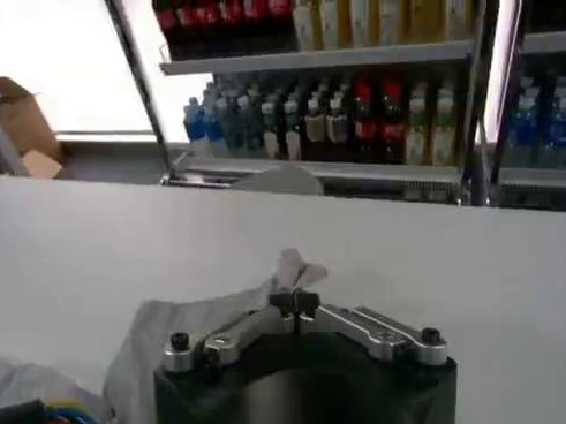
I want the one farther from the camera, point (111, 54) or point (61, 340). Point (111, 54).
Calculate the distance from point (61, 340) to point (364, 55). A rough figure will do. About 92 centimetres.
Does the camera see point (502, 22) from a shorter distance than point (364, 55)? Yes.
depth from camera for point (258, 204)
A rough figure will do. About 37 centimetres.
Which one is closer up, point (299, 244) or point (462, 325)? Point (462, 325).
